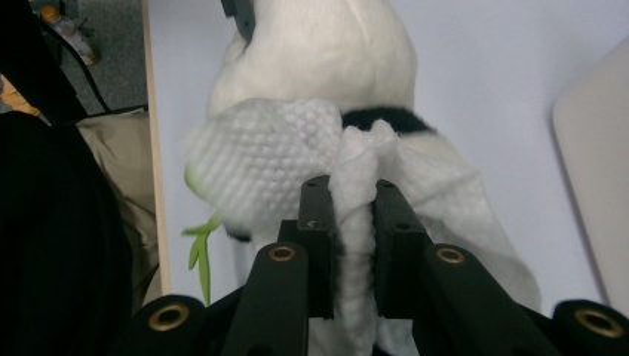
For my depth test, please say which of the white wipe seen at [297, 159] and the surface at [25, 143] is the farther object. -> the surface at [25, 143]
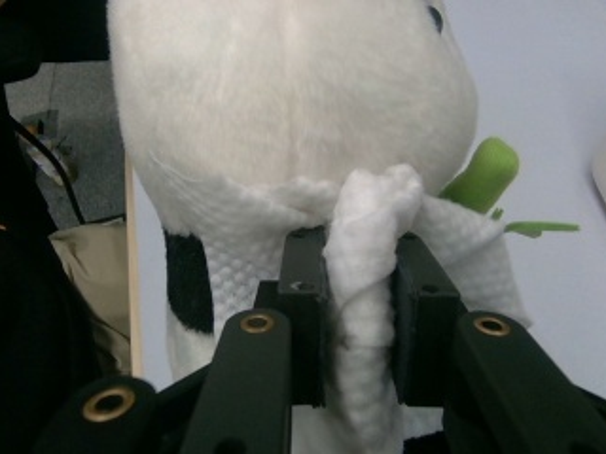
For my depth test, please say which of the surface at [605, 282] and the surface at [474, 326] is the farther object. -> the surface at [605, 282]
